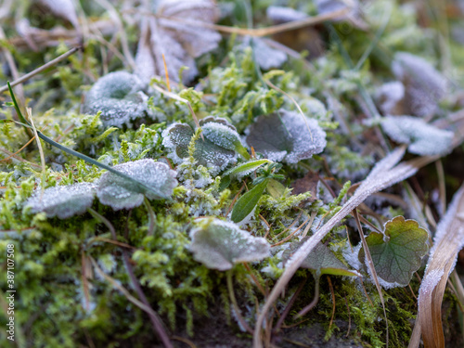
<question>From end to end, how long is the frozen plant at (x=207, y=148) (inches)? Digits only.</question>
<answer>1.0</answer>
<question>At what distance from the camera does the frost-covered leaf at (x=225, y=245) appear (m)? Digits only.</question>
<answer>0.120</answer>
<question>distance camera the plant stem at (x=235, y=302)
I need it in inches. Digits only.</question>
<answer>4.7</answer>
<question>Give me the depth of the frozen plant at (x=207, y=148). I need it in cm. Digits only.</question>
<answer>14.4</answer>
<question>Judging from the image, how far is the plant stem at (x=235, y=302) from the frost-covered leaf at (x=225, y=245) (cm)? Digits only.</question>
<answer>1.5</answer>
